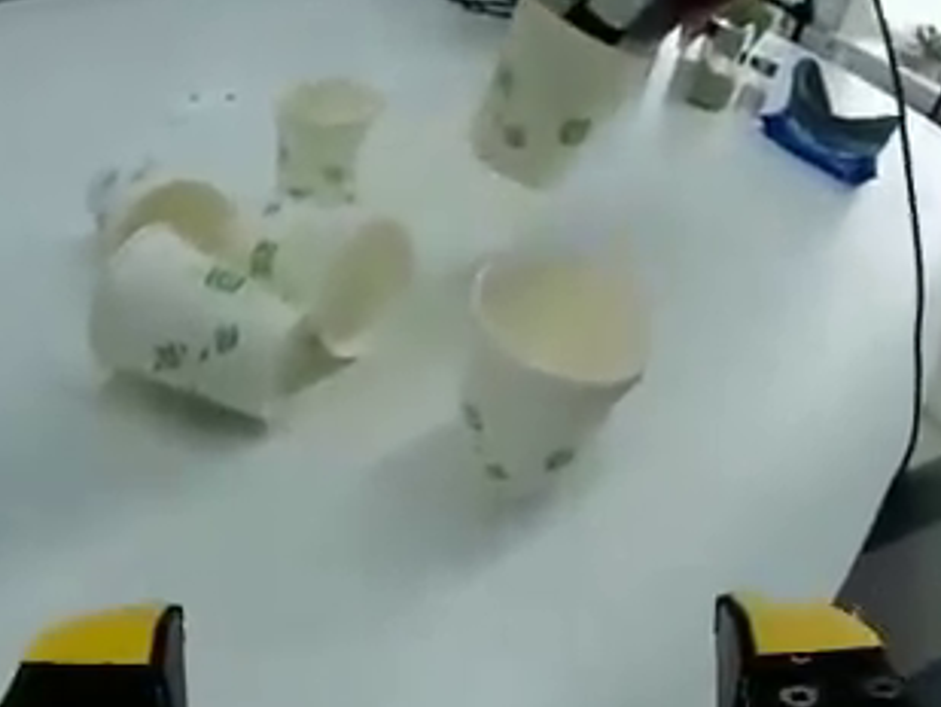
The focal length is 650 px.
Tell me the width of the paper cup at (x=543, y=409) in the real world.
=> about 5.9 centimetres
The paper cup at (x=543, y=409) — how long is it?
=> about 9.3 centimetres
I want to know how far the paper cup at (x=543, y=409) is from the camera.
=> about 22.6 centimetres
